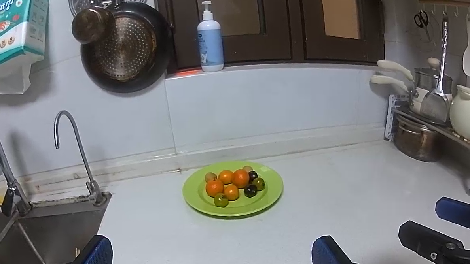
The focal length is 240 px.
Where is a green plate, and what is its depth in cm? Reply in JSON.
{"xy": [194, 189], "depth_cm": 53.3}
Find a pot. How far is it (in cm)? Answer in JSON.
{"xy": [415, 140], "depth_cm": 53.6}
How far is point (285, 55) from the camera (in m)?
0.63
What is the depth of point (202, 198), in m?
0.51
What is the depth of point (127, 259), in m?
0.38
